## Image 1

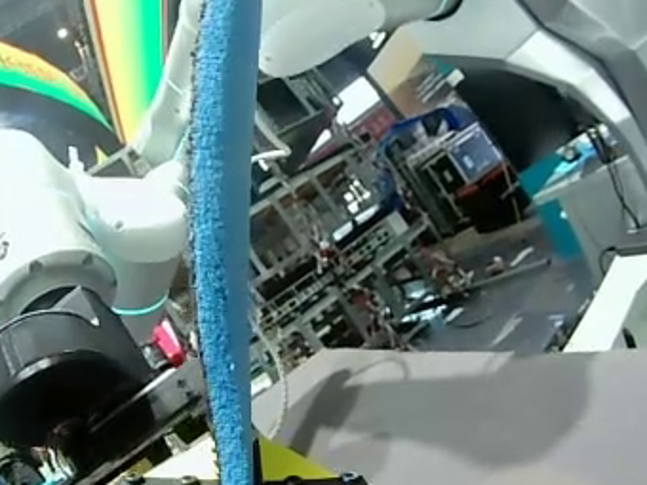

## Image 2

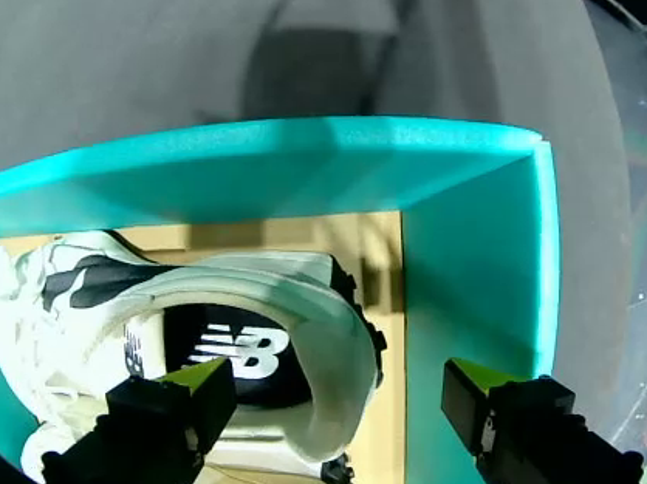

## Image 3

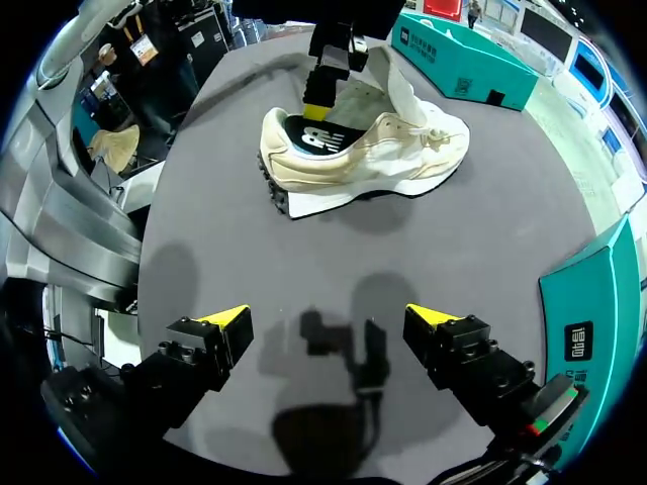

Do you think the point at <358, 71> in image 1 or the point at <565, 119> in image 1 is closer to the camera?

point at <565, 119> in image 1

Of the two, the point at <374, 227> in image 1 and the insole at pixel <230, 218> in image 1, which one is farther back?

point at <374, 227> in image 1

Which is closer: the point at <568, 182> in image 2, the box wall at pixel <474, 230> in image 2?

box wall at pixel <474, 230> in image 2

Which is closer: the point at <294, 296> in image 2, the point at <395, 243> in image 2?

point at <294, 296> in image 2

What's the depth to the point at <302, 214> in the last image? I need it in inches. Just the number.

10.1

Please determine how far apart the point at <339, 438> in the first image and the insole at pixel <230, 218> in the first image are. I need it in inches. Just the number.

18.5

